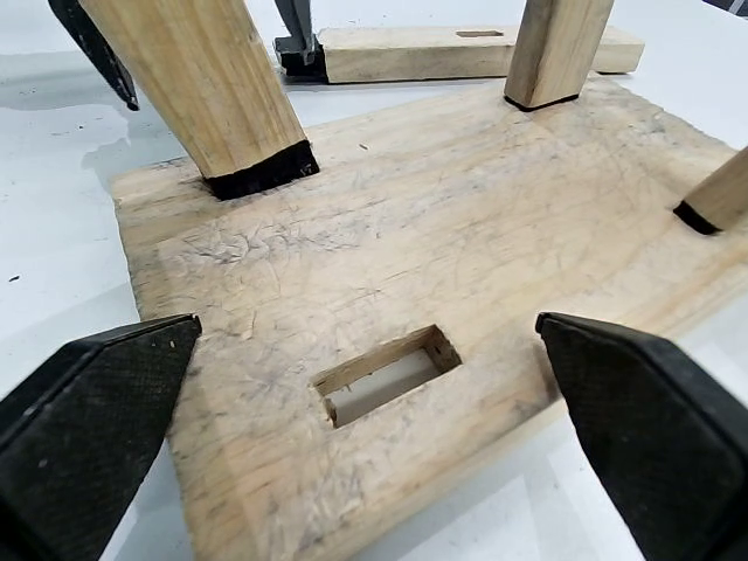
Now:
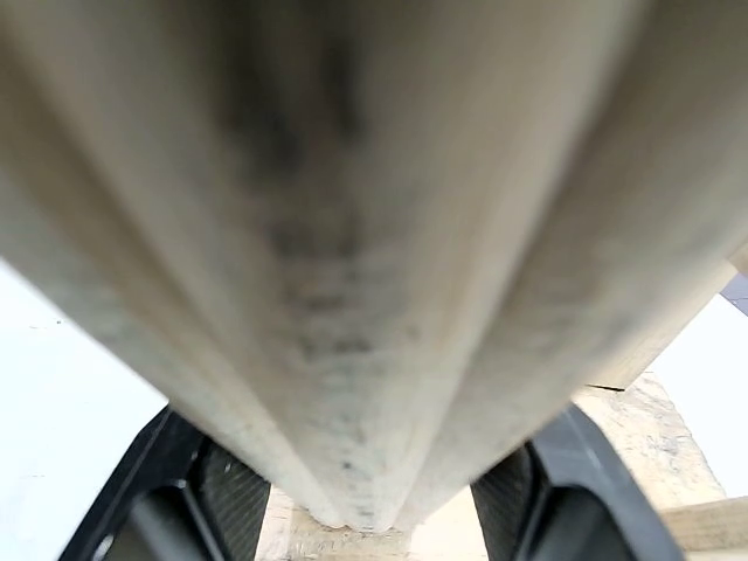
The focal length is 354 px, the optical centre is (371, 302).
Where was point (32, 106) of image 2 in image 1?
out of view
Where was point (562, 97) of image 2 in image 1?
out of view
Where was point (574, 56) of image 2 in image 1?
out of view
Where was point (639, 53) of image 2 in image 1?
out of view
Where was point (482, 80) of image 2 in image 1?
out of view
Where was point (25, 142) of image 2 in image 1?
out of view
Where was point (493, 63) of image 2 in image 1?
out of view
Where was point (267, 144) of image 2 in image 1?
out of view
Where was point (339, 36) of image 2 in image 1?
out of view
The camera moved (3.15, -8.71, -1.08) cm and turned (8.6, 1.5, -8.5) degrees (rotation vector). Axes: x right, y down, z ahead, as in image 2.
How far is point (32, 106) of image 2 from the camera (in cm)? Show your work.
Match in image 1: out of view, so can't triangulate
Estimated depth ≈ 3.2 cm
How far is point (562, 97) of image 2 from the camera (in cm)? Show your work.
Match in image 1: out of view, so can't triangulate
Estimated depth ≈ 3.2 cm
